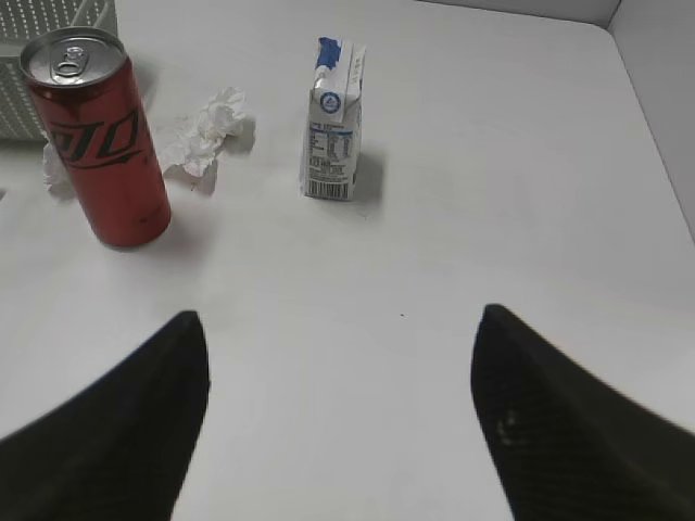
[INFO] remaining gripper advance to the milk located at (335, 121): 10.3 in.
